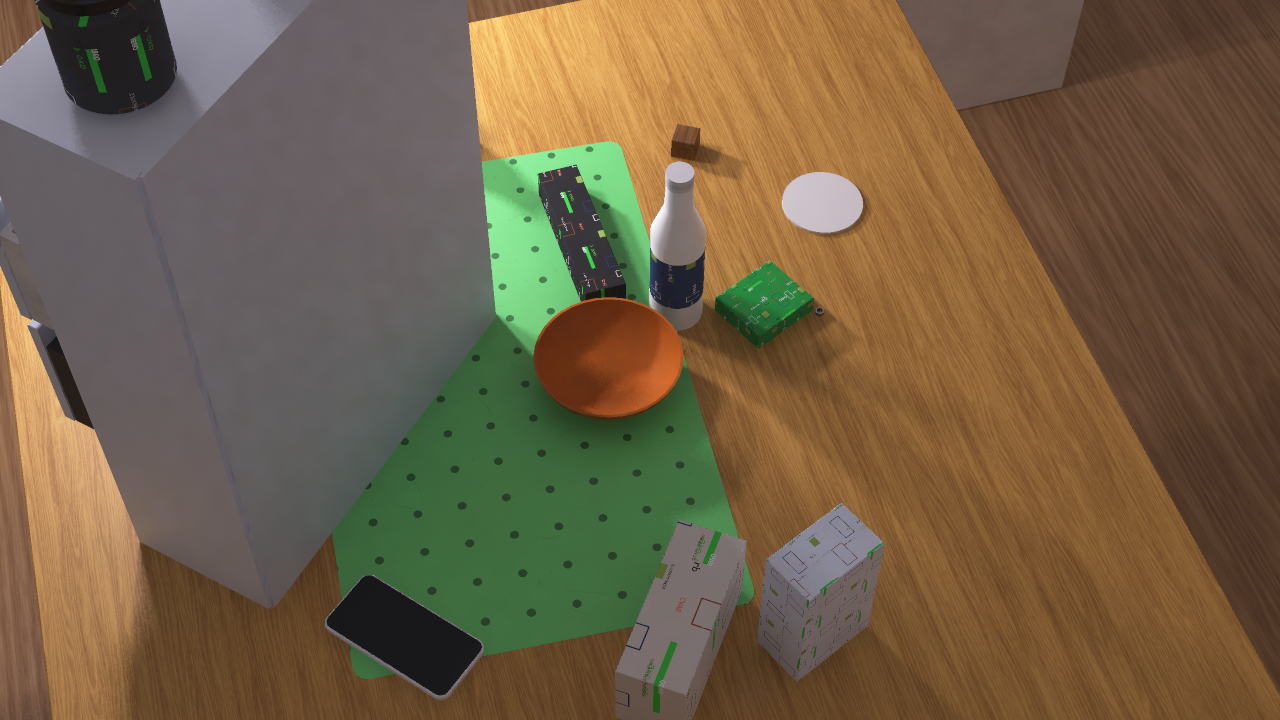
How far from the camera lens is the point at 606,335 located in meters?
2.10

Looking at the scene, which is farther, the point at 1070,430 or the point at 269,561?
the point at 1070,430

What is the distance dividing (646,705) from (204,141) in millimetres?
693

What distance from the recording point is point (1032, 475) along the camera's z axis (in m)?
2.00

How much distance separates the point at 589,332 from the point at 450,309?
0.579 feet

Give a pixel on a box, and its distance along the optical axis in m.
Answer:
[680,625], 1.784 m

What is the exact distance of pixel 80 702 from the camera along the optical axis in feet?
6.04

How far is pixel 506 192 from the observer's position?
7.359 ft

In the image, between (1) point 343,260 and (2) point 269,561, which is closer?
(1) point 343,260

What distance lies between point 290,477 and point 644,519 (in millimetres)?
379

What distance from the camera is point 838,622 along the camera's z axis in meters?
1.82

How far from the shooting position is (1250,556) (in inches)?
109.15

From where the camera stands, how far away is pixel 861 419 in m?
2.05

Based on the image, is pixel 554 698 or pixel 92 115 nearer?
pixel 92 115

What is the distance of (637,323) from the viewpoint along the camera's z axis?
2097 millimetres

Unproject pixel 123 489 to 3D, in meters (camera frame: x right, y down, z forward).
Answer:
(-0.513, 0.129, 1.864)

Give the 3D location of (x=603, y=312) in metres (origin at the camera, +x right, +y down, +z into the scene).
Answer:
(-0.041, -0.053, 2.100)

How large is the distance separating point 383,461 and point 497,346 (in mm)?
195
